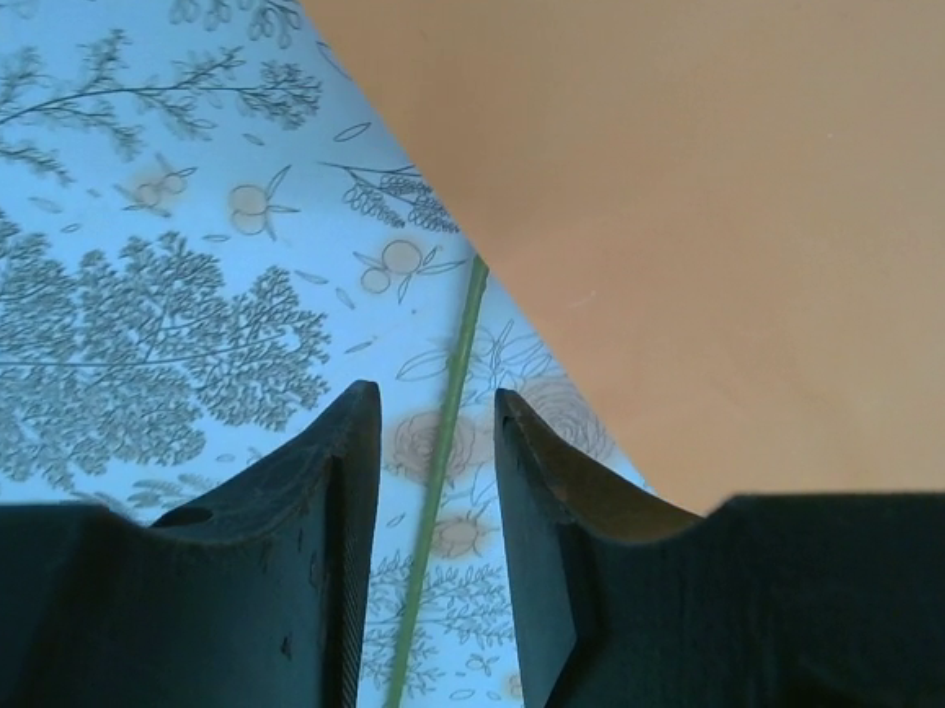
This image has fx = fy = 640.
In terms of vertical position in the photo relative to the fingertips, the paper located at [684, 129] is further up.
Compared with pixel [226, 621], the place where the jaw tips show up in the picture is higher.
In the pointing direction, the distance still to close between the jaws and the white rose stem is 5.1 centimeters.
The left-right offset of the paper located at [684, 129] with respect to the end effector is 6.6 centimeters to the right.
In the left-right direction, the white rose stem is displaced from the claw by 1.2 centimeters to the right.
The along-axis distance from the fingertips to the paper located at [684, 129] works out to 6.8 centimeters.
